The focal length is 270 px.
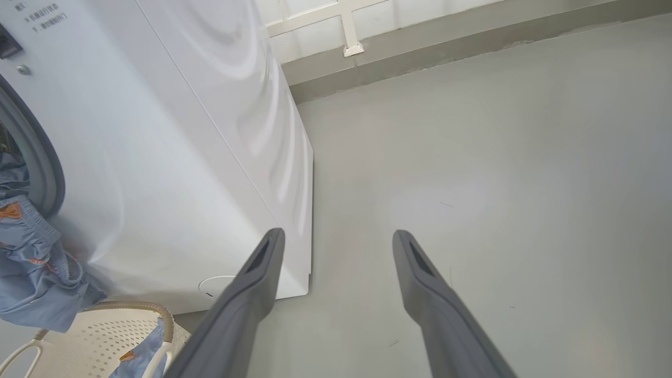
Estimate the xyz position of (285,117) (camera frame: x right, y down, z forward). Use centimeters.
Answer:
(-9.6, -13.7, 52.9)

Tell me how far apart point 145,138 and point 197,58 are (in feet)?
0.32

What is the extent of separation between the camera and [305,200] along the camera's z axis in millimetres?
560

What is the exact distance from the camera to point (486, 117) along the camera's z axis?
0.66 meters

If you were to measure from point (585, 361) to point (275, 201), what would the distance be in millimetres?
429

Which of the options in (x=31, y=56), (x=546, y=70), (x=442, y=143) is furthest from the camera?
(x=546, y=70)

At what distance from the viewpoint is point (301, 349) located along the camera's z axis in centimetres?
40.8

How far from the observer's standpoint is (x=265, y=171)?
0.38 m

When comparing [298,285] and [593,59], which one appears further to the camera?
[593,59]

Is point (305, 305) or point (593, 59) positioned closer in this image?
point (305, 305)

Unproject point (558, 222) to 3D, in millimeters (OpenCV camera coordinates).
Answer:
(354, 54, 438)

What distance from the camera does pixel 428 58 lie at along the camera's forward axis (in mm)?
893

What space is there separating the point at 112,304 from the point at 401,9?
3.923ft

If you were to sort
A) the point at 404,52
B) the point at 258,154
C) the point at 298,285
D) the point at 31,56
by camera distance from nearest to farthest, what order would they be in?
1. the point at 31,56
2. the point at 258,154
3. the point at 298,285
4. the point at 404,52

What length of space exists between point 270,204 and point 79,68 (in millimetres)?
237

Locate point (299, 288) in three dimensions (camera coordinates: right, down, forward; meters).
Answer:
(-0.057, 0.155, 0.428)

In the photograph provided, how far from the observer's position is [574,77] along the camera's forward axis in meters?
0.68

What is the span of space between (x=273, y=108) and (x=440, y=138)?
40.1cm

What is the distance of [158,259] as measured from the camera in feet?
1.15

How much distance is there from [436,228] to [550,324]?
202mm

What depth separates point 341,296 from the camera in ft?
1.48

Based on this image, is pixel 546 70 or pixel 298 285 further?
pixel 546 70

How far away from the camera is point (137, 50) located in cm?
19.4
